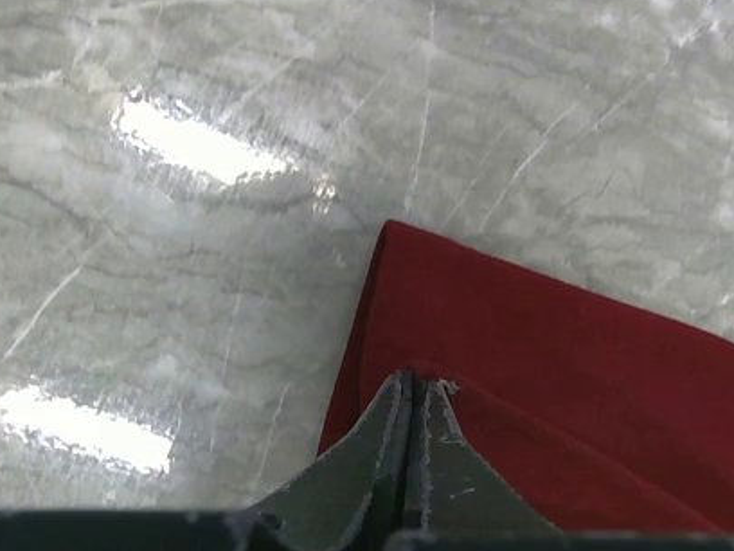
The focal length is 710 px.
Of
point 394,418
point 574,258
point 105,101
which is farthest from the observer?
point 574,258

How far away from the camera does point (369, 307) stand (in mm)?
210

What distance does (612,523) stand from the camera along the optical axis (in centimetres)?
22.7

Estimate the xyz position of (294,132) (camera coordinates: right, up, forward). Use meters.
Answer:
(-0.020, 0.040, 0.203)

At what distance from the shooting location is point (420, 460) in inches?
3.84

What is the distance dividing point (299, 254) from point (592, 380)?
0.10 meters

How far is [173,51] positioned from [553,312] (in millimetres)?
133

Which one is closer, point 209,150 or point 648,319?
point 209,150

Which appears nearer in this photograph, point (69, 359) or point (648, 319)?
point (69, 359)

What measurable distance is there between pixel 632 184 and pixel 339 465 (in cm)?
16.2

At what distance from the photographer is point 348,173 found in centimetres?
20.6

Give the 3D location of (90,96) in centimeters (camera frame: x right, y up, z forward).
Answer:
(-7.2, 4.7, 19.5)

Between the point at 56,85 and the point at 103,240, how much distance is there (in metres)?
0.04

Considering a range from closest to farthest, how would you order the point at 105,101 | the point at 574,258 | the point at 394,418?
the point at 394,418 < the point at 105,101 < the point at 574,258

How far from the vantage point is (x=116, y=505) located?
0.671ft

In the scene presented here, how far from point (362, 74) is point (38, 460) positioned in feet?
0.46

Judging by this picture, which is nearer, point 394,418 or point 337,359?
point 394,418

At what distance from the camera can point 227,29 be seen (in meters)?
0.20

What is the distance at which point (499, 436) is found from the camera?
8.73 inches

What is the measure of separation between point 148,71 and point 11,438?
0.347ft

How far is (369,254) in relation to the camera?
20.9 cm

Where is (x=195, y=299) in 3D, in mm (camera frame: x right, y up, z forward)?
(-47, -7, 203)

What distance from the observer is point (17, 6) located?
0.19 metres
